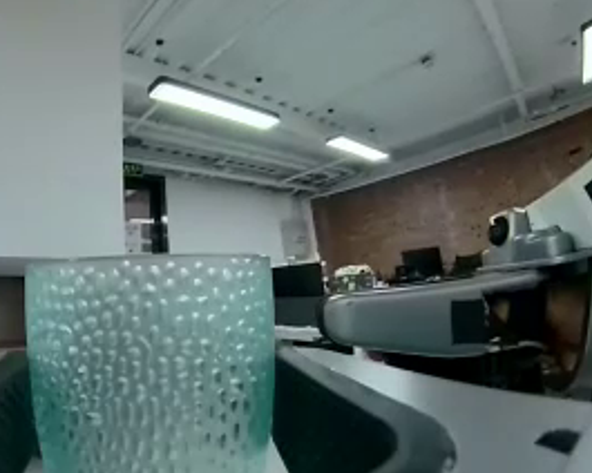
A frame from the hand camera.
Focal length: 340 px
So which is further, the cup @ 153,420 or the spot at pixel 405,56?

the spot at pixel 405,56

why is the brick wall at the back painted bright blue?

It isn't blue, the brick wall is reddish-brown.

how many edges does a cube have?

12 edges

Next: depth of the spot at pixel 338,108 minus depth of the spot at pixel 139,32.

around 196 centimetres

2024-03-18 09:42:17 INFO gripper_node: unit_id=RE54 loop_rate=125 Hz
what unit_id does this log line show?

The unit_id is RE54.

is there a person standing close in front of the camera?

No, nobody is standing close in front of the camera.

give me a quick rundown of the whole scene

It's an indoor workspace with a textured, translucent teal cup up close on the left. Behind it are a light-coloured work surface, some grey equipment and dark screens, with white and brick walls further back. Long light fixtures hang from a pale ceiling.

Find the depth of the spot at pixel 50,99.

around 94 centimetres

